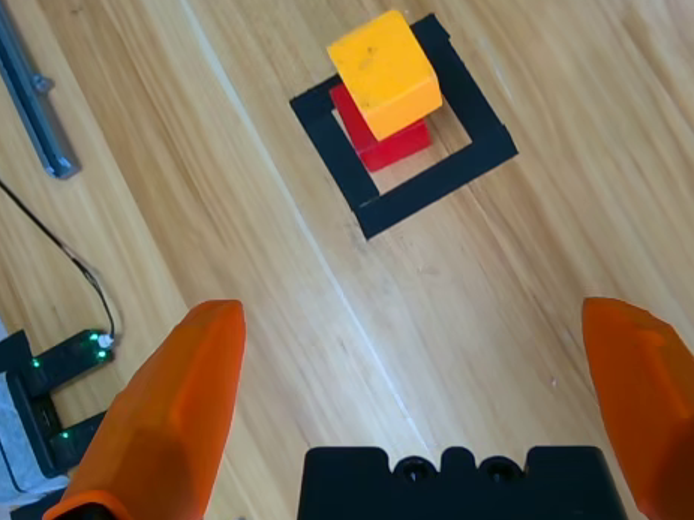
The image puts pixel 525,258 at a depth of 330 millimeters.
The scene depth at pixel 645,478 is 108 millimeters.
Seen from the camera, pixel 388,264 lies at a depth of 348 millimeters.
